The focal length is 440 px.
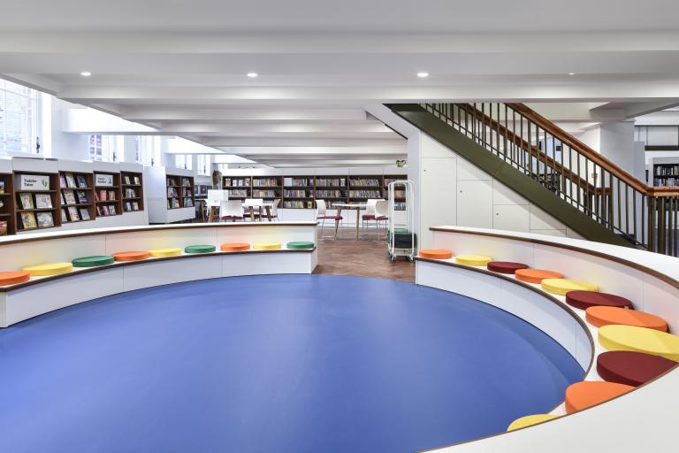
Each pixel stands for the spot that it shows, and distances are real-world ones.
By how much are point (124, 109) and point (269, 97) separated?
3.63m

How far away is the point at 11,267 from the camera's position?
4.73 meters

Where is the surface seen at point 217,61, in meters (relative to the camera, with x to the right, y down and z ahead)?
(-1.49, -2.00, 5.32)

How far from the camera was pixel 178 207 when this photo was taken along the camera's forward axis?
1652 cm

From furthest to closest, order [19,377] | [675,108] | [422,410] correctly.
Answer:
[675,108] → [19,377] → [422,410]

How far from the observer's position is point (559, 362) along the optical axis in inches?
130

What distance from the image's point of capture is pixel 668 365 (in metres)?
2.21

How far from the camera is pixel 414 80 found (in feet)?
22.0

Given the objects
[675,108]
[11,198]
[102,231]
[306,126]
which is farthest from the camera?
[675,108]

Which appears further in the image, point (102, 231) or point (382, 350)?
point (102, 231)

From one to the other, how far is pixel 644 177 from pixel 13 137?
15619 millimetres

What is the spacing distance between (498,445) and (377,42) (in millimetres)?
4695

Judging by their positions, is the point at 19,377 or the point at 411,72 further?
the point at 411,72

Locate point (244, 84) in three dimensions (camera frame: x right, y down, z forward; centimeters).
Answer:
(-150, -224, 693)

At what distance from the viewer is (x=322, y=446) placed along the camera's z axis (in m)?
2.19

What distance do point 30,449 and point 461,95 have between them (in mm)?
6796

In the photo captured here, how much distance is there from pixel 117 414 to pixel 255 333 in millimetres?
1579

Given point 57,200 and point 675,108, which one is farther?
point 675,108

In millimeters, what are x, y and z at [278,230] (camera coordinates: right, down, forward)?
(-1036, 67, 7383)

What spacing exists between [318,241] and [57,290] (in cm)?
711

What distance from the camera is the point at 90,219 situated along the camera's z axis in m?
11.0

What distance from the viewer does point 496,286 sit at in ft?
16.4

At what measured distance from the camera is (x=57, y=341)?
3793mm
